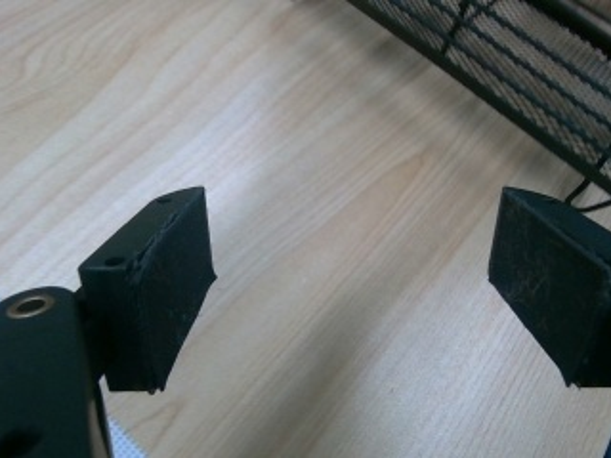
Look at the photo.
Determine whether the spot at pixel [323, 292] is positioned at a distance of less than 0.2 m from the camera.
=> Yes
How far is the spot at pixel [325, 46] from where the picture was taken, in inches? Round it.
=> 9 in
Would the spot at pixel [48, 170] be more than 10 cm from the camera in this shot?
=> Yes
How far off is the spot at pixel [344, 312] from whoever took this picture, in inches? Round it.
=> 6 in
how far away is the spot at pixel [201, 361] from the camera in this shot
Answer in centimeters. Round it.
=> 15 cm
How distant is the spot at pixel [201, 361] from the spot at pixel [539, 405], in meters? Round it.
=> 0.13 m
